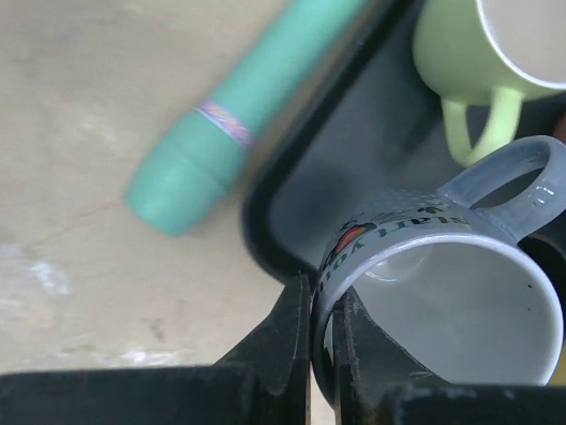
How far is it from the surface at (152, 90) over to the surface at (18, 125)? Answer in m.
0.074m.
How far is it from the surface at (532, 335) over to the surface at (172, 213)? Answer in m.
0.175m.
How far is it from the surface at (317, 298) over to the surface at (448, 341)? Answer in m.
0.056m.
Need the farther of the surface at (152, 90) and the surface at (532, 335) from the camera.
The surface at (152, 90).
